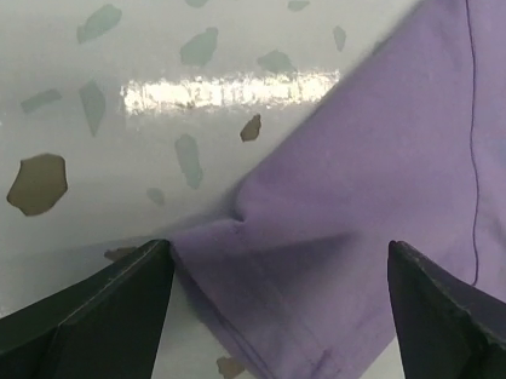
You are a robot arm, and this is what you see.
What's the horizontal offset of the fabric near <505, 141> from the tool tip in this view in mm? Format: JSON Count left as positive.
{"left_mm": -101}
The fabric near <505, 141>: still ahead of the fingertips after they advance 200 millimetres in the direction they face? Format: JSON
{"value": false}
